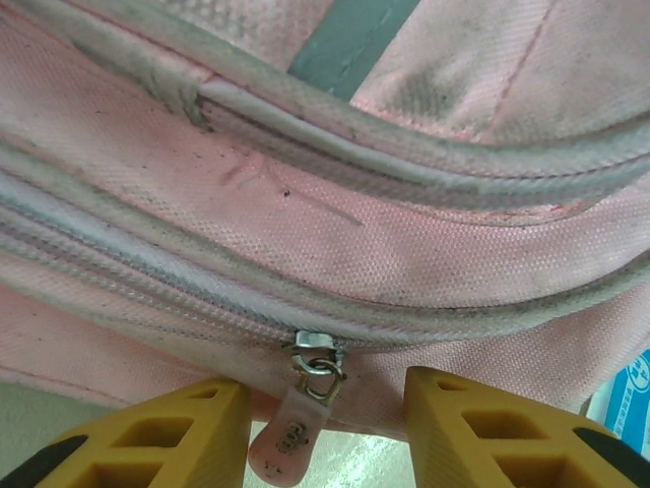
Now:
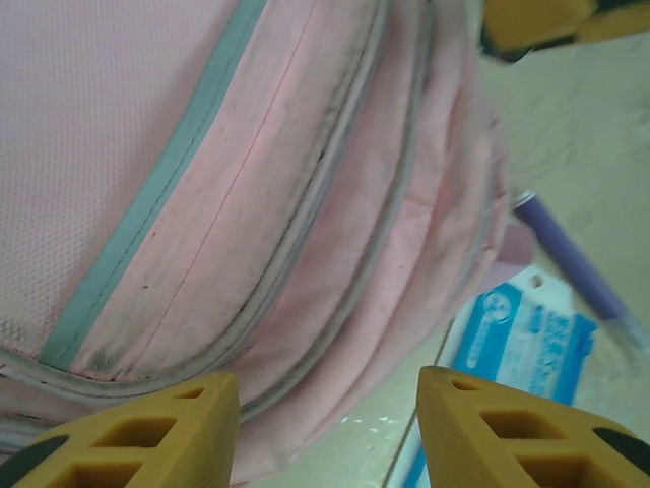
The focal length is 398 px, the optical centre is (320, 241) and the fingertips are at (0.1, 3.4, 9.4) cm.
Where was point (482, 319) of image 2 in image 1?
[626, 385]
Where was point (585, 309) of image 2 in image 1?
out of view
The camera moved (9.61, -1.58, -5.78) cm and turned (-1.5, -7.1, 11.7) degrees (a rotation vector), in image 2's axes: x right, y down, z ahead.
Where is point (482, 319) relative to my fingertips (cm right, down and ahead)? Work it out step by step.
Match in image 1: (626, 385)
Lens distortion: small
With the camera's turn undone = (626, 385) rotated by (1.5, 7.1, -11.7) degrees = (736, 312)
Disparity in x = 736 − 482 = 254 px
Pixels from centre = 736 − 320 = 416 px
Depth = (focal length × move right − pixels from centre × move ahead) ÷ disparity = (398 × 9.61 − 416 × (-5.78)) ÷ 254 = (3824.78 − (-2404.48)) ÷ 254 = 6229.26 ÷ 254 = 24.5 cm
Right of the camera ≈ 10.1 cm
Down from the camera ≈ 4.9 cm
Offset = (right, down, depth) − fingertips = (10.1, 4.9, 24.5) − (0.1, 3.4, 9.4) = (10.0, 1.5, 15.1) cm
Would the fingertips close on that exact spot? no
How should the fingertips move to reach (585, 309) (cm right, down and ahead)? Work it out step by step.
Match in image 1: out of view, so can't triangulate
Estimated depth ≈ 25.8 cm
Right of the camera ≈ 17.4 cm
Down from the camera ≈ 4.5 cm
Offset = (right, down, depth) − fingertips = (17.4, 4.5, 25.8) − (0.1, 3.4, 9.4) = (17.3, 1.1, 16.4) cm
Would the fingertips close on that exact spot? no
